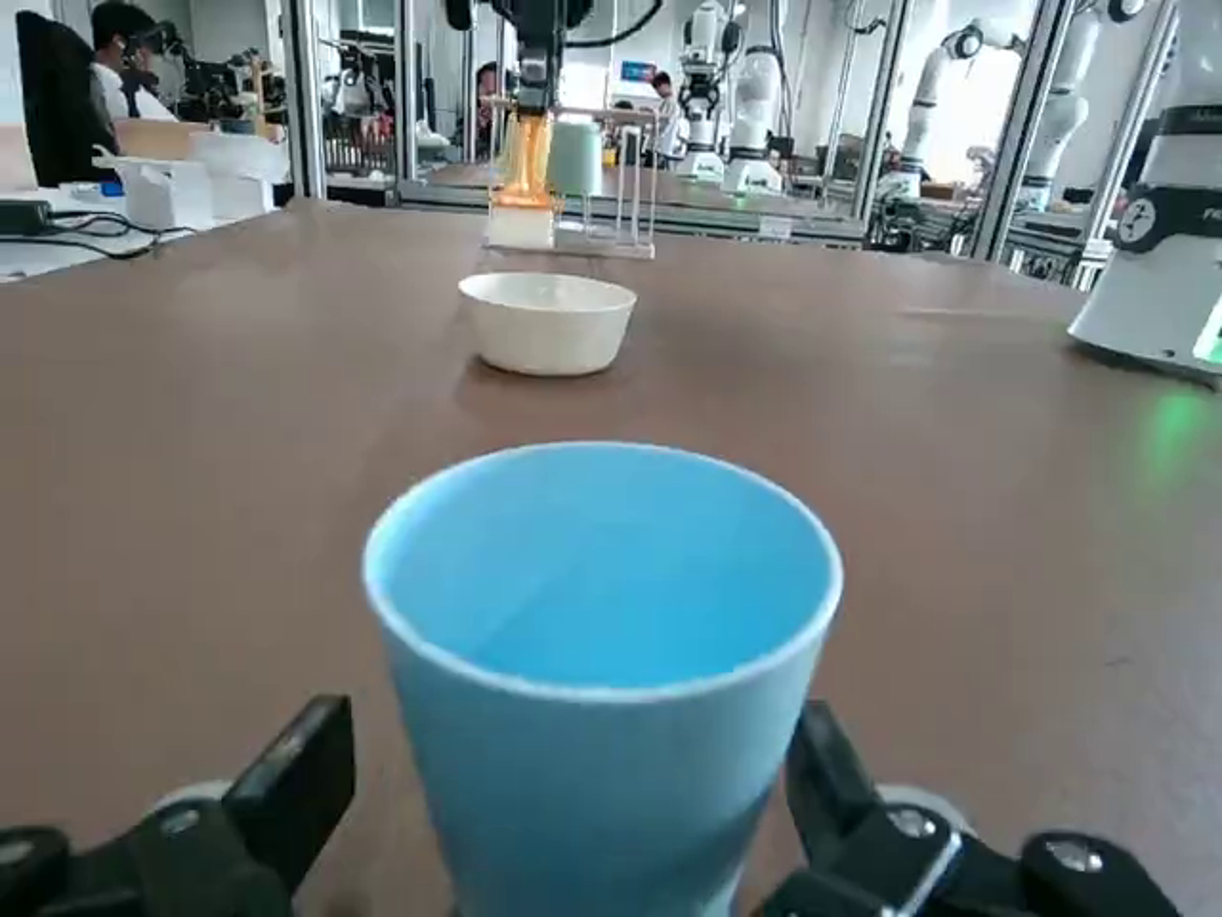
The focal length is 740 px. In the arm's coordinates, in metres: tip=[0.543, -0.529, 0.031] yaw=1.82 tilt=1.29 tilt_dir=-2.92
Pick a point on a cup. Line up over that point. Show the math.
Cup: at (602, 648)
Where the gripper would land: (575, 709)
Error right in the image ≈ 0.004 m
Error up in the image ≈ 0.004 m
Image right, in the arm's axes = (cos(yaw), sin(yaw)) = (cos(1.82), sin(1.82)) = (-0.247, 0.969)
Image up, in the arm's axes = (-sin(yaw), cos(yaw)) = (-0.969, -0.247)
Move = error right × image right + error up × image up = 0.004 × (-0.247, 0.969) + 0.004 × (-0.969, -0.247) = (-0.005, 0.003) m
New position = tip + move = (0.543, -0.529) + (-0.005, 0.003) = (0.538, -0.526) m
Length of the move = √((-0.005)² + 0.003²) = 0.006 m
Lined up before the move (within 0.02 m)? 0.006 < 0.02, so yes
